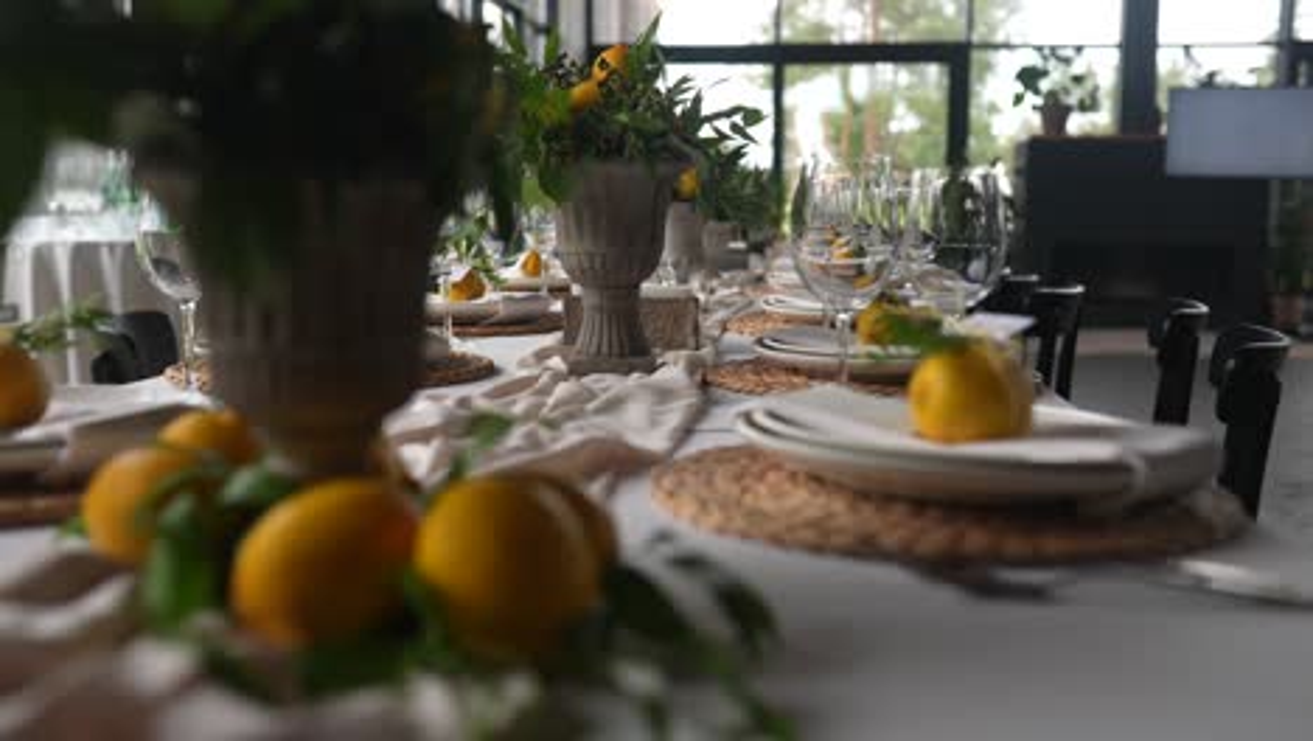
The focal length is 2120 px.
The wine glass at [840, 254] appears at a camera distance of 1.9 m.
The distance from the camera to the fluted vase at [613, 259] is 2.2 m.
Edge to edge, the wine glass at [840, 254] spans 0.1 m.
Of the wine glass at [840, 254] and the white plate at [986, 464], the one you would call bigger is the white plate.
